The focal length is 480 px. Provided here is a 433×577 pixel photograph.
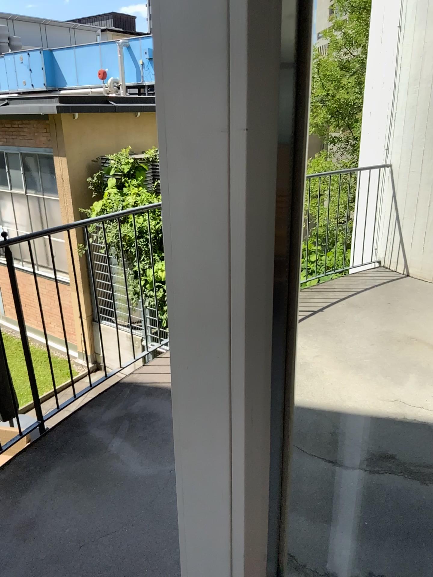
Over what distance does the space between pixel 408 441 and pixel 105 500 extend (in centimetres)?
144

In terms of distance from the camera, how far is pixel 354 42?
112 cm

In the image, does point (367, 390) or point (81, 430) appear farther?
point (81, 430)

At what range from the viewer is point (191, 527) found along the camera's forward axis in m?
0.48

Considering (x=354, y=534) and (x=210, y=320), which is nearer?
(x=210, y=320)

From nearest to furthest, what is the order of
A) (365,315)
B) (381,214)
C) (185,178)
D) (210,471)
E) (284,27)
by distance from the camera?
1. (284,27)
2. (185,178)
3. (210,471)
4. (381,214)
5. (365,315)

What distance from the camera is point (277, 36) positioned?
0.29 metres

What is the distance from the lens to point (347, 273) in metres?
1.26

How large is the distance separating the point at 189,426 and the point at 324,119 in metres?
0.99

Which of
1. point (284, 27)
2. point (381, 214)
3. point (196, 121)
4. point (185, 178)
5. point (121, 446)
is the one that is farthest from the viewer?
point (121, 446)

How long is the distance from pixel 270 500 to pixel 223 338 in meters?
0.17

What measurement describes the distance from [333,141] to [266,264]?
980mm

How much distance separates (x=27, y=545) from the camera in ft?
6.03

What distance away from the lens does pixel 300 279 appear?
53.1 inches

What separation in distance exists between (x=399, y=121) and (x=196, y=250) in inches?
34.5

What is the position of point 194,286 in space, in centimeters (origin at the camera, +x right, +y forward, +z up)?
(-2, 38, 0)

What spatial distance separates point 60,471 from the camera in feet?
7.23

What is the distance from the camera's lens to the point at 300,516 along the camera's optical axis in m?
1.65

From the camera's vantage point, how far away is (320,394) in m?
1.42

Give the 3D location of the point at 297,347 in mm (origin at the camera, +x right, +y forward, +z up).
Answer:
(248, 1458, -197)

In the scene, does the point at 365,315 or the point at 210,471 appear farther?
the point at 365,315

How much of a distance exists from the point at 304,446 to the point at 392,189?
87 centimetres

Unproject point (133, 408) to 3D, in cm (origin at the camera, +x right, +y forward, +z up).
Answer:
(-46, 267, -70)
